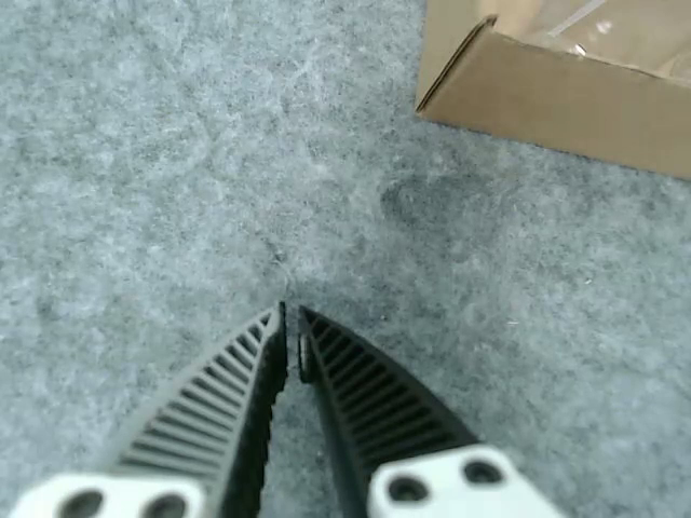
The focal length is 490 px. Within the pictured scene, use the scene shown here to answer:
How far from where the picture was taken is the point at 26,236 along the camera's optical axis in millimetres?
144

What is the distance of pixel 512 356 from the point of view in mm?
155

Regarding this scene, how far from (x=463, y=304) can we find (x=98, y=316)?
11.0 cm

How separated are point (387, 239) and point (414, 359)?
3.9cm

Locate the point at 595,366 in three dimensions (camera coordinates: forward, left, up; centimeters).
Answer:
(15.8, -8.2, -3.2)

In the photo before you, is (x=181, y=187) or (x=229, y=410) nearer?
(x=229, y=410)

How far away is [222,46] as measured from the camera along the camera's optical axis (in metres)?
0.164

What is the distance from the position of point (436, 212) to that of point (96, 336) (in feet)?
0.363

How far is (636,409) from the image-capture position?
0.516ft

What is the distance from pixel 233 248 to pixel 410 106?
7.8 centimetres

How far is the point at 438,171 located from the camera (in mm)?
165

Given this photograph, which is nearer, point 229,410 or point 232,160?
point 229,410

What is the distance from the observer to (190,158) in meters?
0.154

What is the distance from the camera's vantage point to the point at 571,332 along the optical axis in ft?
0.523

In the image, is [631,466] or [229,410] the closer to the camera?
[229,410]

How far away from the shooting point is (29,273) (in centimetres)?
14.2

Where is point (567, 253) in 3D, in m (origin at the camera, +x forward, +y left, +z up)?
(0.165, -0.076, 0.004)
